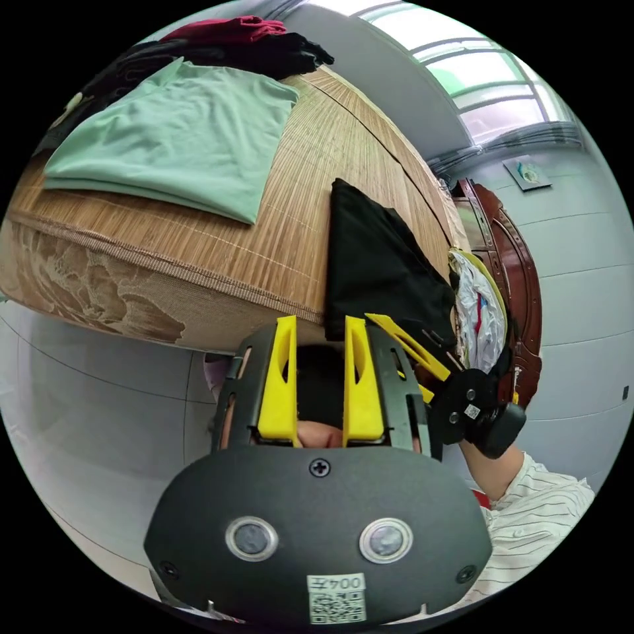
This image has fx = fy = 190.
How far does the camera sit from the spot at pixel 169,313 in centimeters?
Depth: 18.0 cm.
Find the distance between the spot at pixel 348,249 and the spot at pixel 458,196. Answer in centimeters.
256.5 cm
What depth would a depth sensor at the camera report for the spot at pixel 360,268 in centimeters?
It's 27.5 cm away.
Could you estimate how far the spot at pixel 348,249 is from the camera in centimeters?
Maybe 26.3 cm.
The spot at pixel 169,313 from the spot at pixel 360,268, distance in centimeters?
Close to 27.0 cm.
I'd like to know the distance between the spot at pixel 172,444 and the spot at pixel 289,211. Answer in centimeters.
About 95.4 cm apart.
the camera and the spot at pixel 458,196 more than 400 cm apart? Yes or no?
No.
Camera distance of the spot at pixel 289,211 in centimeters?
23.7 cm from the camera.
